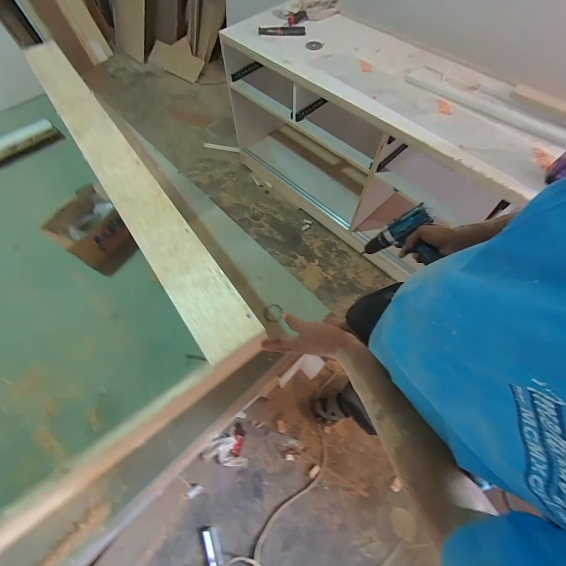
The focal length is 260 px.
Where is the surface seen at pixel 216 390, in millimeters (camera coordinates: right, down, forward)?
(-129, 208, 498)

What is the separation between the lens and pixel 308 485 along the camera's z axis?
111.5 cm

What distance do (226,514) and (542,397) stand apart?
53.19 inches

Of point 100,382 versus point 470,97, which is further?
point 470,97

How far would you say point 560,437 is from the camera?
0.15 meters

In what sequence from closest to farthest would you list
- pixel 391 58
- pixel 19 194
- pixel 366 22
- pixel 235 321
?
pixel 235 321 < pixel 19 194 < pixel 391 58 < pixel 366 22

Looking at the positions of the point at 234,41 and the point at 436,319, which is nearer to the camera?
the point at 436,319

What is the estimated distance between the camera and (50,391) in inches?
20.82

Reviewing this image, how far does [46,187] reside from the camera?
2.767 ft

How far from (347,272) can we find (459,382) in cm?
135.8

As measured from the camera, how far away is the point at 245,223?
175.3 cm

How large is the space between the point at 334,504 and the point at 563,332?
1.30 meters

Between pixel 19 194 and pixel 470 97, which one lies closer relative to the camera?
pixel 19 194

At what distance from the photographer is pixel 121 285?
592 millimetres

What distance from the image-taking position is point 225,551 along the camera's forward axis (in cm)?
103.0

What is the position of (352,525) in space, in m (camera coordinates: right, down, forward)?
(0.286, 0.994, 1.056)

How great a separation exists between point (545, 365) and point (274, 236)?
1.55 m

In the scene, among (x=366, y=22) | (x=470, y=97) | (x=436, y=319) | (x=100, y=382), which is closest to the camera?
(x=436, y=319)

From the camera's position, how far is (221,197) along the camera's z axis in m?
1.77

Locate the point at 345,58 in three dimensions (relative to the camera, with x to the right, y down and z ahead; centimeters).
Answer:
(28.1, -100.5, 115.2)

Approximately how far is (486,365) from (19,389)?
79.6 cm

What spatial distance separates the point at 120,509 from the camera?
1.416 ft

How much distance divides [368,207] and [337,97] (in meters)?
0.63
